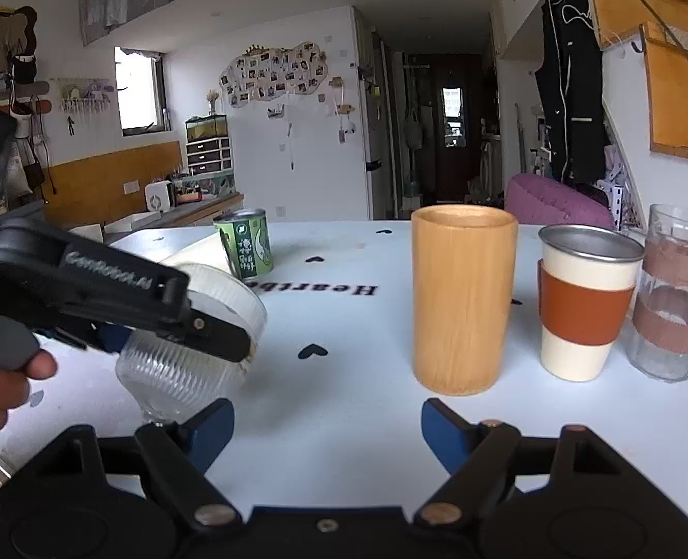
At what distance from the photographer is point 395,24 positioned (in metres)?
2.892

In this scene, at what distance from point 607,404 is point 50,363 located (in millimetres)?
340

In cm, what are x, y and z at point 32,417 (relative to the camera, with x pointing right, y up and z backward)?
(-27.3, -11.5, -23.8)

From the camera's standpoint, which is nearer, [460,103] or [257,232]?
[257,232]

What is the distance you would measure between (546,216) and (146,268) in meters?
0.978

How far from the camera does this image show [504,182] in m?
2.751

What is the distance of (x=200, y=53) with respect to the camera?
2.777m

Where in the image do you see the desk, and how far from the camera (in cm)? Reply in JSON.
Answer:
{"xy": [349, 342], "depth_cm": 33.4}

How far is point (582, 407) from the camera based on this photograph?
222 millimetres

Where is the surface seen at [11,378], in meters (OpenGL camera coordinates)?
(-0.146, -0.040, -0.117)

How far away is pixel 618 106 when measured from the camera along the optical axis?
635 mm

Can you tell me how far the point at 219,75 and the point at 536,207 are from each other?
2865 millimetres

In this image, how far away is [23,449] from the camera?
201 millimetres

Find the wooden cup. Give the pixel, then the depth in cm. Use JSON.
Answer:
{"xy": [462, 307], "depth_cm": 22.7}

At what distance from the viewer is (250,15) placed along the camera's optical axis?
7.665 ft

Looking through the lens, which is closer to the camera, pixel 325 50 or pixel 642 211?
pixel 642 211

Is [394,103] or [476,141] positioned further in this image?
[476,141]

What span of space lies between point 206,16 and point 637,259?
9.759 ft

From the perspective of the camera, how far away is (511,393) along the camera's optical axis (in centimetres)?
24.8
